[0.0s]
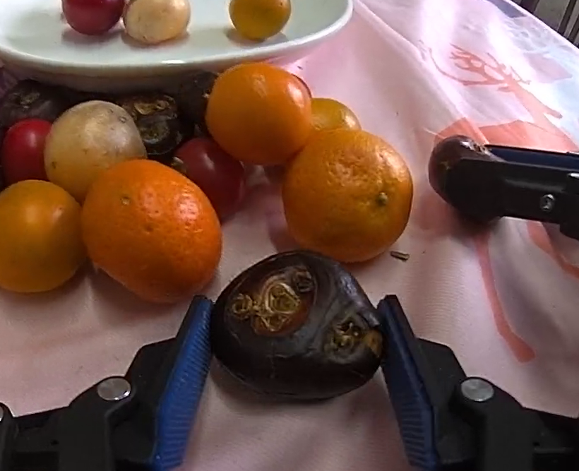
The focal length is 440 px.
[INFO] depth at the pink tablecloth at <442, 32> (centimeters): 32
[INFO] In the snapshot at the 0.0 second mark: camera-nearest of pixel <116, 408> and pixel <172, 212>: pixel <116, 408>
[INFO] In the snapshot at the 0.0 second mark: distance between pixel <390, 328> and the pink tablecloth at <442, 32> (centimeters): 31
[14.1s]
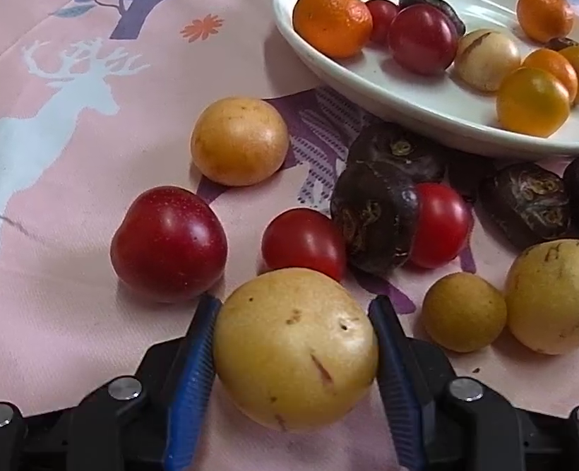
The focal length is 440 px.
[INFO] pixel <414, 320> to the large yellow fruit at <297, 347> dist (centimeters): 7
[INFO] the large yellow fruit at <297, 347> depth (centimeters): 9
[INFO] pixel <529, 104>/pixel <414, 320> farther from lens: pixel <529, 104>
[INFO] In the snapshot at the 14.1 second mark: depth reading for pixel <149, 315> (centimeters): 15
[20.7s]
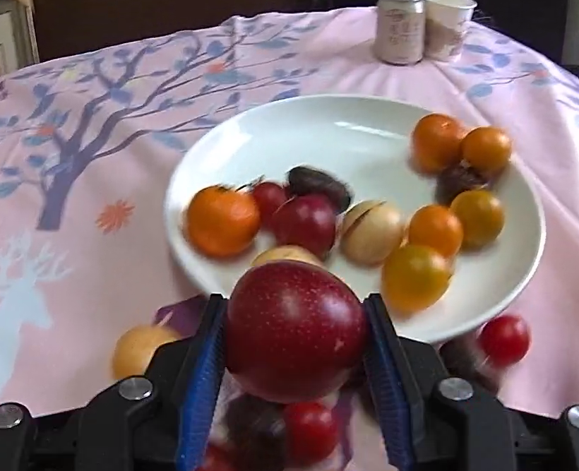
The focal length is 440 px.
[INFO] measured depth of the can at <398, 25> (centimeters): 49
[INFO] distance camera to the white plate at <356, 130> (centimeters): 37
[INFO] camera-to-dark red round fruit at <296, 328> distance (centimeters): 10
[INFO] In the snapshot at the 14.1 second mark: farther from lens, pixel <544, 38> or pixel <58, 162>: pixel <544, 38>
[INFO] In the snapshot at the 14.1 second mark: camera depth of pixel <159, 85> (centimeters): 24
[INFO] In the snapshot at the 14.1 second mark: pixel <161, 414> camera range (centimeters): 8
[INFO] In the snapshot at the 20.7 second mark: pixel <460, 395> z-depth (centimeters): 8
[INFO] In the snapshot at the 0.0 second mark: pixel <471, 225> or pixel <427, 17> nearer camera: pixel <471, 225>
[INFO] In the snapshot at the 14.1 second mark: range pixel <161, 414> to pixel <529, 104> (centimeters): 20
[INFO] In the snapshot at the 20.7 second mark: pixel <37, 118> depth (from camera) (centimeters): 46
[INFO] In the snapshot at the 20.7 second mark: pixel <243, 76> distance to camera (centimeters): 50
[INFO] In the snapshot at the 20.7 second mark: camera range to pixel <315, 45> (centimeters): 56
